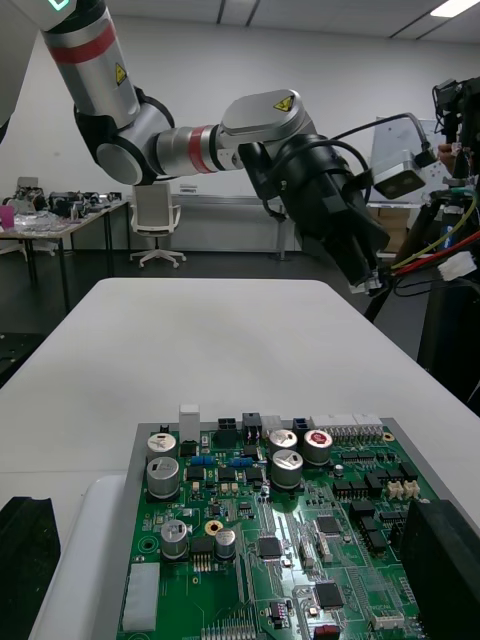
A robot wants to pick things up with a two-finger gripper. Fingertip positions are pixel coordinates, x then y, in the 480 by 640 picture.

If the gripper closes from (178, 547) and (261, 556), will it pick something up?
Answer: No

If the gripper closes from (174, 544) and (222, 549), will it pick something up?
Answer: No

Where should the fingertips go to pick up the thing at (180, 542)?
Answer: [[130, 554], [261, 537]]

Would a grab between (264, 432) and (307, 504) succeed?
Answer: Yes

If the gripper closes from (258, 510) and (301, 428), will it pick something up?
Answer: No

